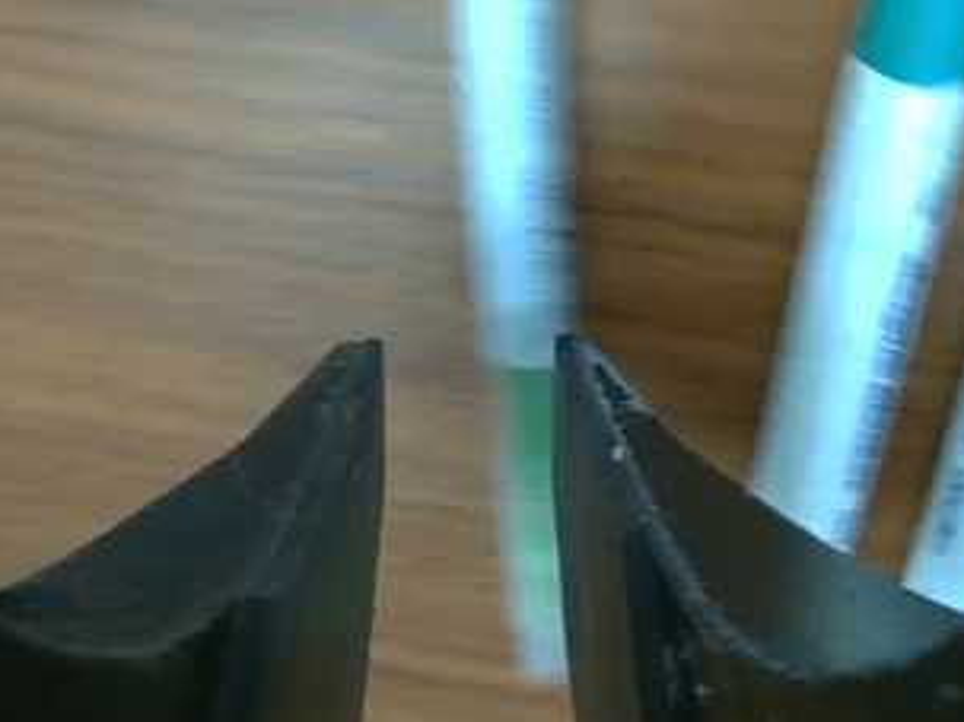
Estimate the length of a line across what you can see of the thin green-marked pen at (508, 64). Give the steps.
Real size: about 1.3 cm
Edges: (458, 67), (560, 61)
Size in pixels = sqrt((560 - 458)^2 + (67 - 61)^2) = 102 px
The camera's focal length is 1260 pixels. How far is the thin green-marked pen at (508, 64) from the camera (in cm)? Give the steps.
Distance from the camera = focal length * real size / size in pixels = 1260 * 1.3 / 102 = 16.1 cm
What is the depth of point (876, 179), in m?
0.141
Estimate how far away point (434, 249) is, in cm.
17.0
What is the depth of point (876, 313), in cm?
14.6
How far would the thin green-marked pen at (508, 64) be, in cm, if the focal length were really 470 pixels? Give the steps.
Distance from the camera = focal length * real size / size in pixels = 470 * 1.3 / 102 = 6.0 cm
